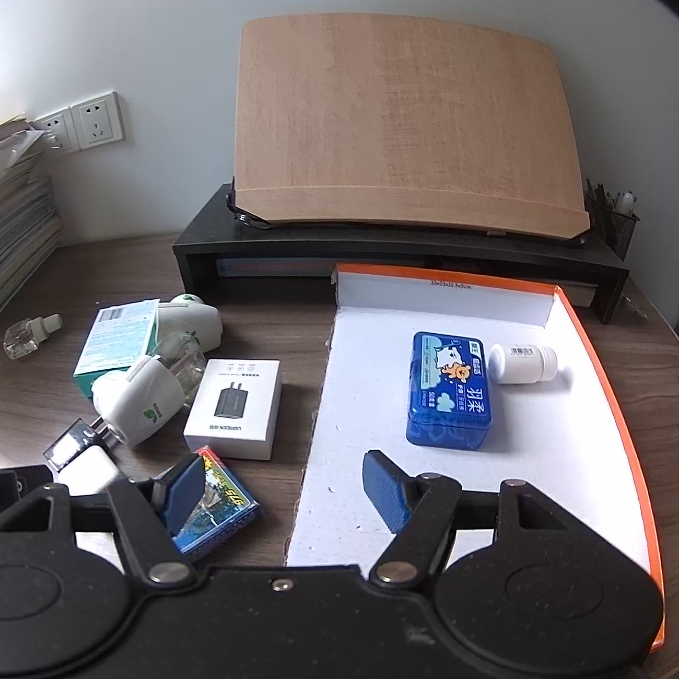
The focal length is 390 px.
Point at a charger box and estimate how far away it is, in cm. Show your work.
Location: (236, 405)
Opposite edges: (194, 400), (276, 413)
Size in the image = sqrt((276 - 194)^2 + (413 - 400)^2) = 83 px
Physical size ≈ 6.1 cm
Distance = focal length * physical size / size in the image = 390 * 6.1 / 83 = 28.7 cm
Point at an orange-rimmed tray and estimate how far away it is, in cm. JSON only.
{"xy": [604, 376], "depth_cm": 22.4}
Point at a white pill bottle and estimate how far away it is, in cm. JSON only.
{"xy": [523, 362], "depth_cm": 26.8}
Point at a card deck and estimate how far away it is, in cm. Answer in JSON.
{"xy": [218, 501], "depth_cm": 22.6}
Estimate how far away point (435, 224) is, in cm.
33.5
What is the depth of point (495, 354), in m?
0.284
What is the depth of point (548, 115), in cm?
29.4
